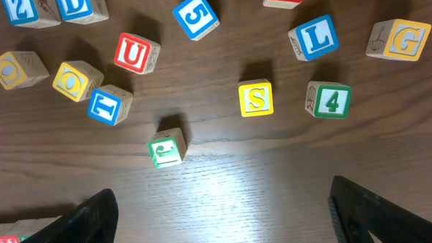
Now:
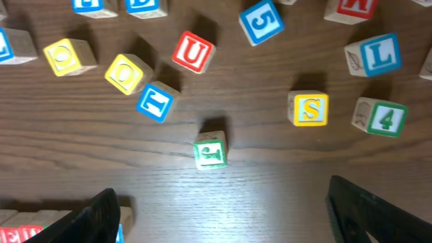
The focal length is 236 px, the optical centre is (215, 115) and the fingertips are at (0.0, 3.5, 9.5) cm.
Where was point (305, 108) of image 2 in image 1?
[250, 98]
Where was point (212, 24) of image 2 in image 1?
[153, 22]
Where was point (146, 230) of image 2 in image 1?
[120, 230]
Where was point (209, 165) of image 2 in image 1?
[166, 162]
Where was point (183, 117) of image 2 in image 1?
[139, 117]
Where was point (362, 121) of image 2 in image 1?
[311, 105]
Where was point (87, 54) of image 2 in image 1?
[35, 64]
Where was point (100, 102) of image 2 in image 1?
[57, 111]
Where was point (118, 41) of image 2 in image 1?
[65, 49]
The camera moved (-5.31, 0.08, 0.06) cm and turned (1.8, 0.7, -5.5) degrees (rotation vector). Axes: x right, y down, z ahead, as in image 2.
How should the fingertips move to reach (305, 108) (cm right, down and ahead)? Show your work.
Match in image 1: (250, 98)
Lens distortion: small
Corrected for the turn = (250, 98) rotated by (-1.8, -0.7, 5.5) degrees = (248, 109)
Parallax in x = 248 - 305 = -57 px
Pixels from centre = 248 - 215 = 33 px
Depth = (focal length * move right - pixels from centre * move ahead) / parallax = (236 * (-5.31) - 33 * 0.06) / (-57) = (-1253.16 - 1.98) / (-57) = -1255.14 / (-57) = 22.0 cm
Right of the camera = (x - centre x) * depth / focal length = (305 - 215) * 22.0 / 236 = 8.4 cm
Down from the camera = (y - centre y) * depth / focal length = (108 - 115) * 22.0 / 236 = -0.7 cm
From the fingertips = (right, down, depth) - fingertips = (8.4, -0.7, 22.0) - (0.0, 3.5, 9.5) = (8.4, -4.2, 12.5) cm
Between the fingers? no
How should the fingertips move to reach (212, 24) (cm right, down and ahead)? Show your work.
Match in image 1: (153, 22)
Lens distortion: small
Corrected for the turn = (153, 22) rotated by (-1.8, -0.7, 5.5) degrees = (159, 25)
Parallax in x = 159 - 212 = -53 px
Pixels from centre = 159 - 215 = -56 px
Depth = (focal length * move right - pixels from centre * move ahead) / parallax = (236 * (-5.31) - (-56) * 0.06) / (-53) = (-1253.16 - (-3.36)) / (-53) = -1249.8 / (-53) = 23.6 cm
Right of the camera = (x - centre x) * depth / focal length = (212 - 215) * 23.6 / 236 = -0.3 cm
Down from the camera = (y - centre y) * depth / focal length = (24 - 115) * 23.6 / 236 = -9.1 cm
From the fingertips = (right, down, depth) - fingertips = (-0.3, -9.1, 23.6) - (0.0, 3.5, 9.5) = (-0.3, -12.6, 14.1) cm
Between the fingers? no
